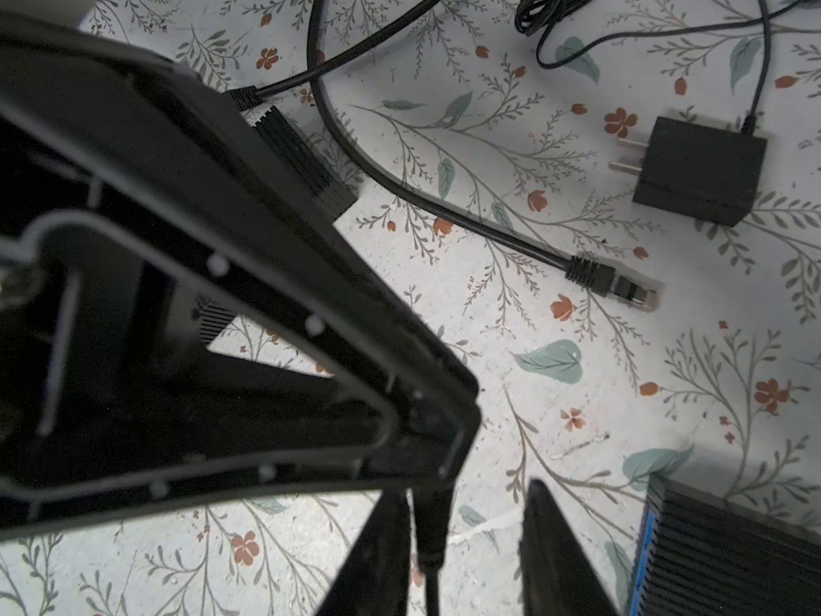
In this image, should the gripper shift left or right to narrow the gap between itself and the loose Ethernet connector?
right
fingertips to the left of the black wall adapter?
yes
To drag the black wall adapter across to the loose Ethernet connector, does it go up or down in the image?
down
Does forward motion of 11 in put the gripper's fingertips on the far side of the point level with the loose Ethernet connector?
yes
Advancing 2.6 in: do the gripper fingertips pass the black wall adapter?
no
